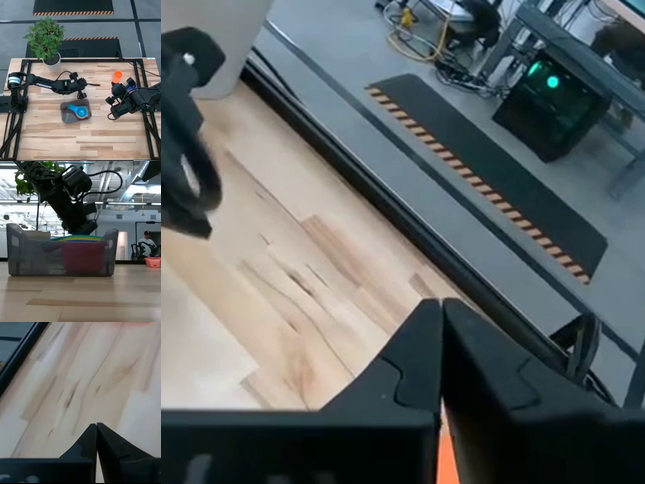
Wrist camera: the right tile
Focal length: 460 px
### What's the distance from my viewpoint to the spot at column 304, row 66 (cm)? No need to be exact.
The spot at column 304, row 66 sits about 228 centimeters away.

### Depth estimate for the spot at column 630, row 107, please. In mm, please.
2528 millimeters from the camera.

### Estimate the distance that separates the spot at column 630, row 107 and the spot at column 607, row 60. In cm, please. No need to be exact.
My estimate is 33 centimeters.

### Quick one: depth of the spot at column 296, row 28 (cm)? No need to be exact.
The spot at column 296, row 28 sits about 248 centimeters away.

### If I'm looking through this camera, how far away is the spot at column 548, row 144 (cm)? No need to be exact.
The camera is 274 centimeters from the spot at column 548, row 144.

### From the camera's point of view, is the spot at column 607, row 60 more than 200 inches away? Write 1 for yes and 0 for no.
0

